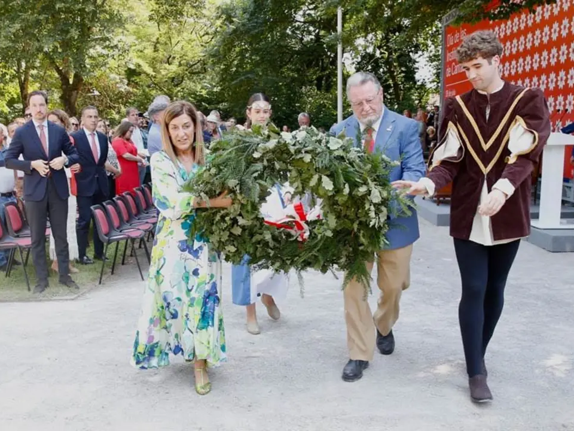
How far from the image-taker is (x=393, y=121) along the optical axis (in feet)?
13.1

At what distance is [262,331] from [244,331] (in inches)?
6.0

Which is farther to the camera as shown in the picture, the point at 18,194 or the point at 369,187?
the point at 18,194

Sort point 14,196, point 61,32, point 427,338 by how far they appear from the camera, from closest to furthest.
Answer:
point 427,338 < point 14,196 < point 61,32

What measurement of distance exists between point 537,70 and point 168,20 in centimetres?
1981

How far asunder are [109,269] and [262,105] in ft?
12.6

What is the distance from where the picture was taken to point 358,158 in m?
3.37

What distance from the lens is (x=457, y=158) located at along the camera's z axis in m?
3.59

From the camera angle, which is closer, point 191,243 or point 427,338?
point 191,243

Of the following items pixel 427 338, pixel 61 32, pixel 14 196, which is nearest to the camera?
pixel 427 338

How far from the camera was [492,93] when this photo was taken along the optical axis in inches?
138

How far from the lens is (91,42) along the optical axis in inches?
807

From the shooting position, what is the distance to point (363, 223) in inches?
134

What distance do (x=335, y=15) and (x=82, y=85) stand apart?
10.2 metres

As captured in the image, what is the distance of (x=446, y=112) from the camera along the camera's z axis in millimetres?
3727

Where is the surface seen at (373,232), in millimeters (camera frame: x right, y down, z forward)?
(482, 95, 3419)

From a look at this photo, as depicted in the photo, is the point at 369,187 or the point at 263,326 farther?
the point at 263,326

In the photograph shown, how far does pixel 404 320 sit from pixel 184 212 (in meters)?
2.43

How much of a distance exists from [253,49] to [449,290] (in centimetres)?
1955

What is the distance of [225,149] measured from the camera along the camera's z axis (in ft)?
11.6

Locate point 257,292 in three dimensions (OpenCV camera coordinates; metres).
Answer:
(-0.24, 0.63, 5.04)

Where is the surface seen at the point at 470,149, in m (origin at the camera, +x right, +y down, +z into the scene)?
(1.06, -0.38, 3.56)

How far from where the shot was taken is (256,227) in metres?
3.50
